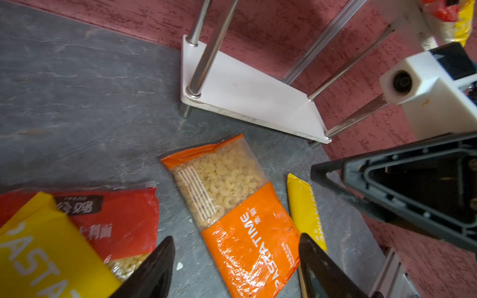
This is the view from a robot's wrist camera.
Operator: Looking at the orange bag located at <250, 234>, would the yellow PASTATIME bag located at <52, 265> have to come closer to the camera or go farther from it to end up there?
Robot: farther
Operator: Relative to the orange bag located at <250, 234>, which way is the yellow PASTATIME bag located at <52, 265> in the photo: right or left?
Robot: left
